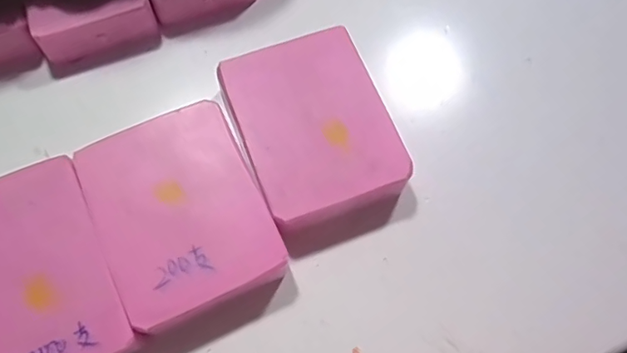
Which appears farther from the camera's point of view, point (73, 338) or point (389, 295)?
point (389, 295)

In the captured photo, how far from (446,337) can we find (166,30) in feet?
0.54

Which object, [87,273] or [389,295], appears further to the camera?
[389,295]

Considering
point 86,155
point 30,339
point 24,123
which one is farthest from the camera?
point 24,123

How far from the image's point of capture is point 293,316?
0.587 ft

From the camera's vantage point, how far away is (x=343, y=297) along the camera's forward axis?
0.18 meters

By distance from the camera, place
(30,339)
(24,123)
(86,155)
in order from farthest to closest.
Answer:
1. (24,123)
2. (86,155)
3. (30,339)

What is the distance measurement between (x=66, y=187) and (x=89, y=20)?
68 mm

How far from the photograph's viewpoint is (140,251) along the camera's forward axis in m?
0.17

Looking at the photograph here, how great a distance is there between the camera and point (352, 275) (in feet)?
0.61

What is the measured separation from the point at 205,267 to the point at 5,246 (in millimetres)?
63

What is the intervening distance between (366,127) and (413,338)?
0.252ft

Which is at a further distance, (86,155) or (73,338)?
(86,155)

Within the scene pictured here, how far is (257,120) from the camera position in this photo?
184 mm

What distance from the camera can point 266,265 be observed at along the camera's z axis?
0.552ft

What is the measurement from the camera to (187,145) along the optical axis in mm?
180

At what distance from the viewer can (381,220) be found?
193mm

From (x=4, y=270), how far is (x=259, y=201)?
0.270 ft

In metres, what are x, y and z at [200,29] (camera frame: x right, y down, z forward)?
(-0.048, -0.063, 0.219)

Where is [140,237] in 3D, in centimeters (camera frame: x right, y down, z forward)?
(-5.6, 2.0, 16.7)

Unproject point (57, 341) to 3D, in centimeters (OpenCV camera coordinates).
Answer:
(-7.7, 5.0, 15.4)

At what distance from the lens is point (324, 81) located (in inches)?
7.60
